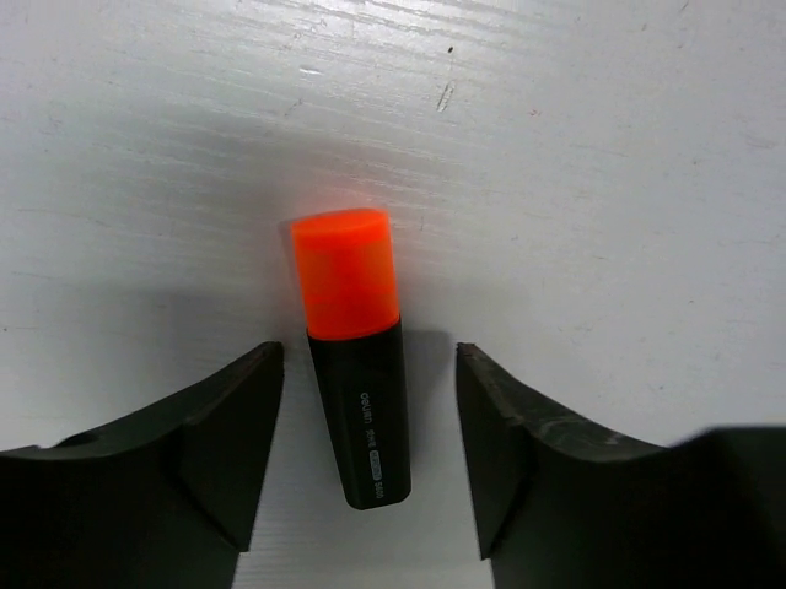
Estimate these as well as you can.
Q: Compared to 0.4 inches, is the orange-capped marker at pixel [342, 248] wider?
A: Yes.
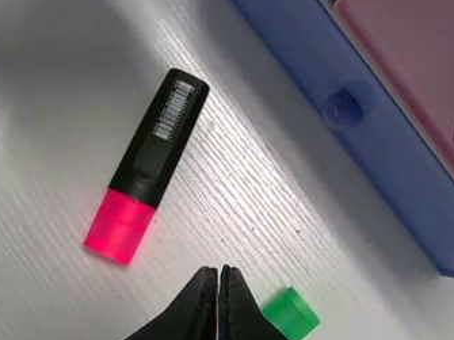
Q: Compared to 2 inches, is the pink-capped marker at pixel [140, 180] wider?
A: No.
